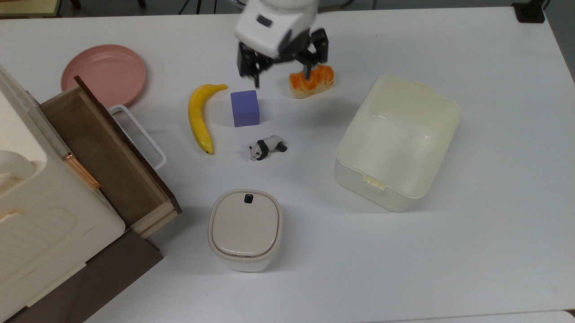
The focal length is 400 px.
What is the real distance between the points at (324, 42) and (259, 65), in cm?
11.0
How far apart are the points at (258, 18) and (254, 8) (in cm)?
1.5
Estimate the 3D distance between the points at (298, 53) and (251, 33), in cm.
14.1
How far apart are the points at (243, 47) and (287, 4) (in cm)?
13.7
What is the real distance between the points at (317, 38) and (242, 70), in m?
0.13
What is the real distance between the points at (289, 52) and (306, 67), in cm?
10.7
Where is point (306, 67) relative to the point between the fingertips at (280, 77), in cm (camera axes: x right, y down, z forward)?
4.5, -1.3, -2.3
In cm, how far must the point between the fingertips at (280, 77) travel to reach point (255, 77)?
5.8
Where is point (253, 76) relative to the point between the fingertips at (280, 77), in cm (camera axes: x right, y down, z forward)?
-4.6, 0.5, -3.6
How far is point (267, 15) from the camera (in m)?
0.53
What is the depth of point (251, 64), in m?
0.67
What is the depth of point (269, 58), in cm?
63.8
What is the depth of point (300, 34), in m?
0.57
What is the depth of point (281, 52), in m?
0.60
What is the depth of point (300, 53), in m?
0.65
